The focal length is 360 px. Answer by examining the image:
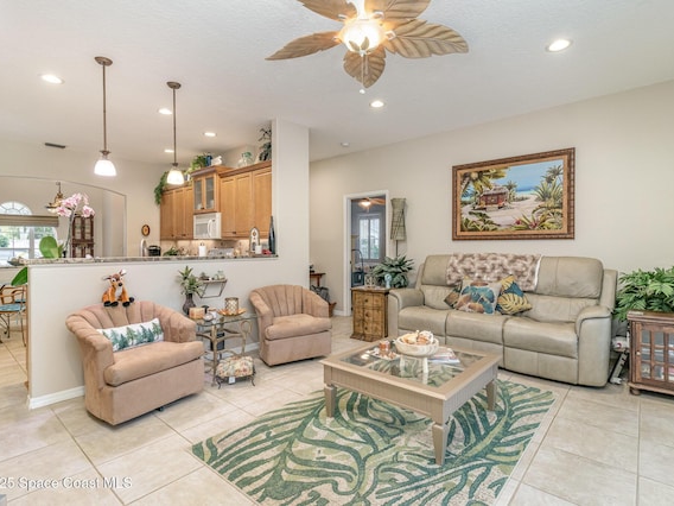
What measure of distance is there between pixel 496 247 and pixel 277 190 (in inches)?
116

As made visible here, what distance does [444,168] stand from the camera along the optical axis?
5035 mm

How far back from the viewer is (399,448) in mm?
2225

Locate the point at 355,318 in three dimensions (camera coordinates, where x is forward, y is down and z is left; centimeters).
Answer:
(500, 92, -26)

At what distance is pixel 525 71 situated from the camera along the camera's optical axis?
3248mm

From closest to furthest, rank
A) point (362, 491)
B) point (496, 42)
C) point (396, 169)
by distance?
point (362, 491) → point (496, 42) → point (396, 169)

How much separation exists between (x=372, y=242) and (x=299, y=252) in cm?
472

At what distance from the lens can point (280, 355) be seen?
12.3ft

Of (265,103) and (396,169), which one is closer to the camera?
(265,103)

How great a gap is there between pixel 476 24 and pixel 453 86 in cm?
102

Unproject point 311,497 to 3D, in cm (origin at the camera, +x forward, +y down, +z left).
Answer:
(182, 123, 13)

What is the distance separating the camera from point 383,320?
474 centimetres

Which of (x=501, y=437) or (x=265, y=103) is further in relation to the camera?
(x=265, y=103)

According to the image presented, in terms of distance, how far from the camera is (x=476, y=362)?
8.36ft

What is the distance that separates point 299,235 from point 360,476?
10.9 ft

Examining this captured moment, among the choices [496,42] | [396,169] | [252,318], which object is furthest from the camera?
[396,169]

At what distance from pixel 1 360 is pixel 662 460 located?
607 cm

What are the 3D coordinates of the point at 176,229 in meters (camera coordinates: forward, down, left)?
(6.72, -0.43, 2.95)

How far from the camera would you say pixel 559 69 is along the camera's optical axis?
3.20 metres

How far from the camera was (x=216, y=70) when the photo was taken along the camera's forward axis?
3319 mm

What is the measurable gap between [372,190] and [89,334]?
4323mm

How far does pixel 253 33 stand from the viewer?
8.99 feet

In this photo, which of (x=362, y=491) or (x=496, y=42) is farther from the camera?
(x=496, y=42)
